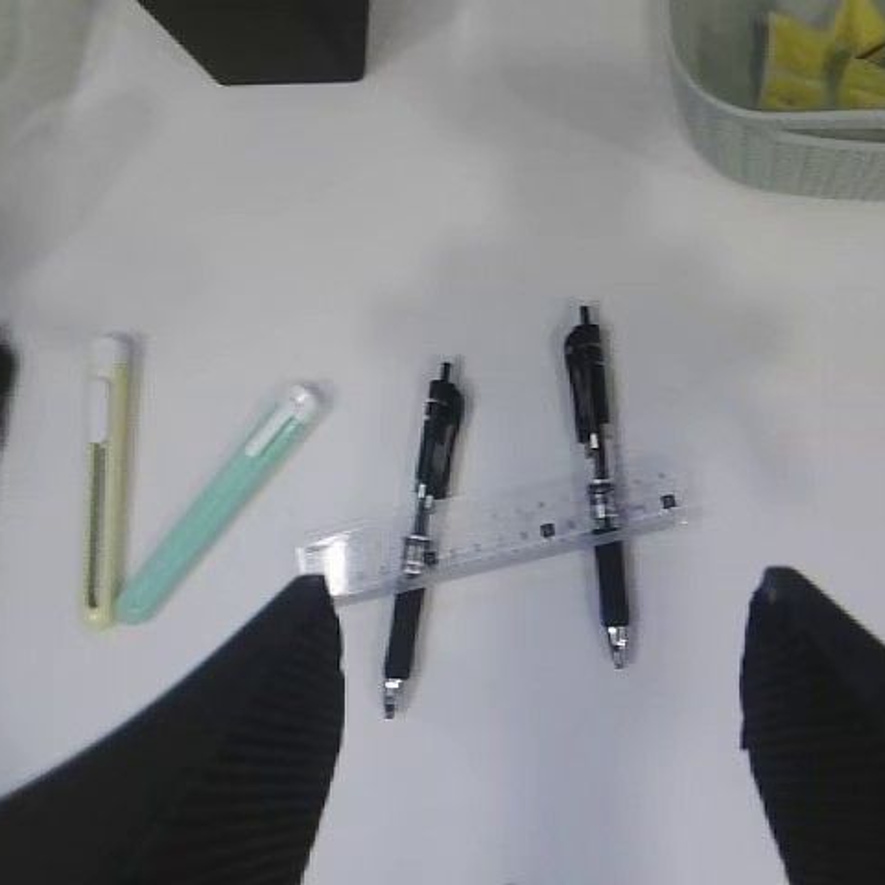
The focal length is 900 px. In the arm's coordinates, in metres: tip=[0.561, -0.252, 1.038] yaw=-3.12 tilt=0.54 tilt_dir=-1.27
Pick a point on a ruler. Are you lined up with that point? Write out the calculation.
Ruler: pixel (542, 520)
Spot straight below the gripper: (626, 525)
Offset right in the picture ≈ -0.034 m
Offset up in the picture ≈ 0.003 m
Picture right, in the arm's axes = (cos(yaw), sin(yaw)) = (cos(-3.12), sin(-3.12)) = (-1.000, -0.022)
Picture up, in the arm's axes = (-sin(yaw), cos(yaw)) = (0.022, -1.000)
Move = offset right * picture right + offset up * picture up = -0.034 * (-1.000, -0.022) + 0.003 * (0.022, -1.000) = (0.034, -0.002) m
Target = tip + move = (0.561, -0.252) + (0.034, -0.002) = (0.595, -0.254) m
Length of the move = sqrt(0.034^2 + (-0.002)^2) = 0.034 m
Lined up (within 0.02 m)? 0.034 >= 0.02, so no
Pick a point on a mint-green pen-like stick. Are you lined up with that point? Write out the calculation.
Mint-green pen-like stick: pixel (271, 441)
Spot straight below the gripper: (626, 525)
Offset right in the picture ≈ -0.151 m
Offset up in the picture ≈ 0.037 m
Picture right, in the arm's axes = (cos(yaw), sin(yaw)) = (cos(-3.12), sin(-3.12)) = (-1.000, -0.022)
Picture up, in the arm's axes = (-sin(yaw), cos(yaw)) = (0.022, -1.000)
Move = offset right * picture right + offset up * picture up = -0.151 * (-1.000, -0.022) + 0.037 * (0.022, -1.000) = (0.152, -0.034) m
Target = tip + move = (0.561, -0.252) + (0.152, -0.034) = (0.713, -0.286) m
Length of the move = sqrt(0.152^2 + (-0.034)^2) = 0.156 m
Lined up (within 0.02 m)? 0.156 >= 0.02, so no
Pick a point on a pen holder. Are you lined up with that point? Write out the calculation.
Pen holder: pixel (247, 41)
Spot straight below the gripper: (626, 525)
Offset right in the picture ≈ -0.159 m
Offset up in the picture ≈ 0.210 m
Picture right, in the arm's axes = (cos(yaw), sin(yaw)) = (cos(-3.12), sin(-3.12)) = (-1.000, -0.022)
Picture up, in the arm's axes = (-sin(yaw), cos(yaw)) = (0.022, -1.000)
Move = offset right * picture right + offset up * picture up = -0.159 * (-1.000, -0.022) + 0.210 * (0.022, -1.000) = (0.164, -0.207) m
Target = tip + move = (0.561, -0.252) + (0.164, -0.207) = (0.725, -0.459) m
Length of the move = sqrt(0.164^2 + (-0.207)^2) = 0.264 m
Lined up (within 0.02 m)? 0.264 >= 0.02, so no
